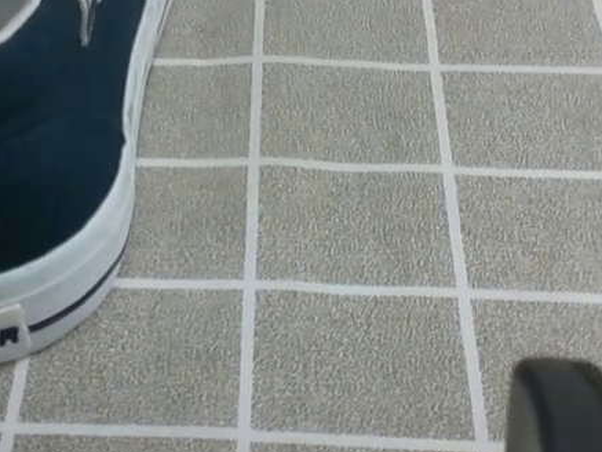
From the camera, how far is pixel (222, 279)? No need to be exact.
31 cm
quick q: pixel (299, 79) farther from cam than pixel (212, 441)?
yes
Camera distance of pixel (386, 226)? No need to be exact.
32 cm
